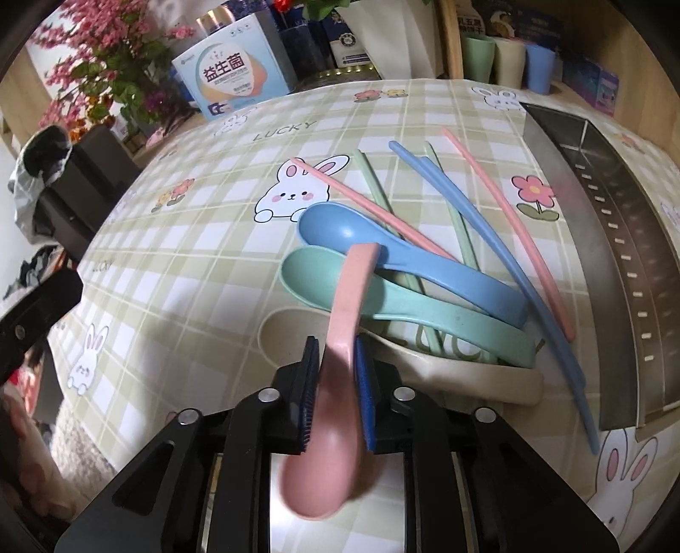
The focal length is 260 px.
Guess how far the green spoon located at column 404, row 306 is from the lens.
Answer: 0.124 m
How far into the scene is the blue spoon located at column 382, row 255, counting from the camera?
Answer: 0.144 m
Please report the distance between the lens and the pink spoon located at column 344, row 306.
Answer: 0.120 m
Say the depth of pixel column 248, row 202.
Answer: 0.232 m
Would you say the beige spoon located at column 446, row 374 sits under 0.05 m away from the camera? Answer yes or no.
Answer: no
